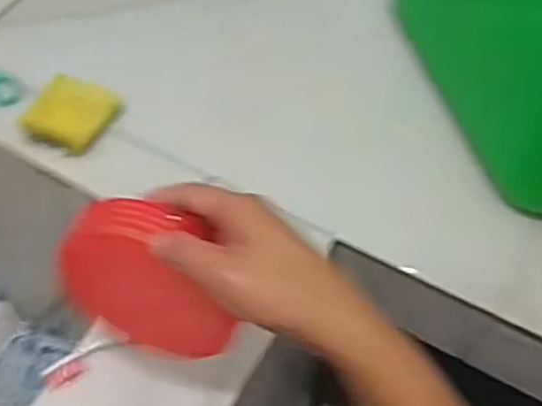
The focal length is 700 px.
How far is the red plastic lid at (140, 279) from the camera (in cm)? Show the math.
Endpoints: (77, 216), (225, 347)
Real size ≈ 12.4 cm
Size in the image = √((225 − 77)² + (347 − 216)²) = 198 px
Distance from the camera = focal length × real size ÷ size in the image = 700 × 12.4 ÷ 198 = 43.8 cm
